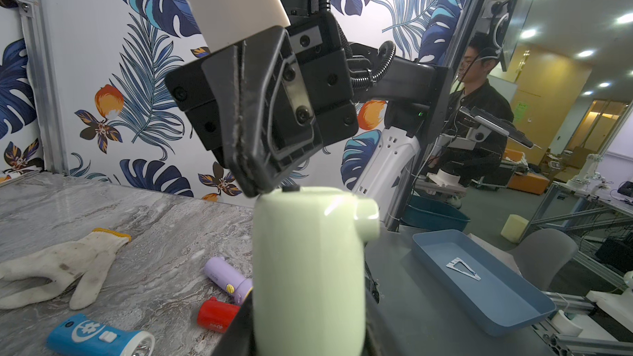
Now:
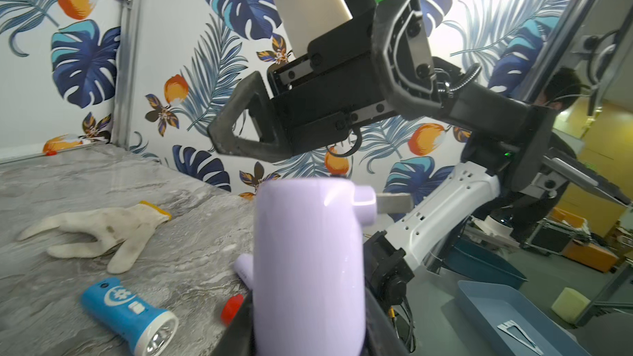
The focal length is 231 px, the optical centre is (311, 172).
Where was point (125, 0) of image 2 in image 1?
[22, 7]
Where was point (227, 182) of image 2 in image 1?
[187, 188]
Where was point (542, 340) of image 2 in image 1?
[481, 267]
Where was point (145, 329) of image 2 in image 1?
[121, 353]
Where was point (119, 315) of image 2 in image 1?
[91, 347]
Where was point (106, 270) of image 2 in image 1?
[69, 308]
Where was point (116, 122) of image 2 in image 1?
[46, 147]
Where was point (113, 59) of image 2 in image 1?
[24, 77]
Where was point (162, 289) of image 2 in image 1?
[133, 311]
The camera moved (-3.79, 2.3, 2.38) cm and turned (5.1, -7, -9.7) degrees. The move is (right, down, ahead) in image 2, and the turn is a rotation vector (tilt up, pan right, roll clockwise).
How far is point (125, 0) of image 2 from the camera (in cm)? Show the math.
Same point in image 1: (22, 7)
Lens distortion: small, but non-square pixels can throw off triangulation
Estimated depth ≈ 61.6 cm
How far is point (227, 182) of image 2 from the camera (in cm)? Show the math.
Same point in image 1: (187, 188)
Lens distortion: small
Corrected for the turn = (187, 188) rotated by (-5.1, 7, 9.7) degrees = (218, 189)
Shift in x = 218 - 227 = -9 px, too small to triangulate
Estimated depth ≈ 74.9 cm
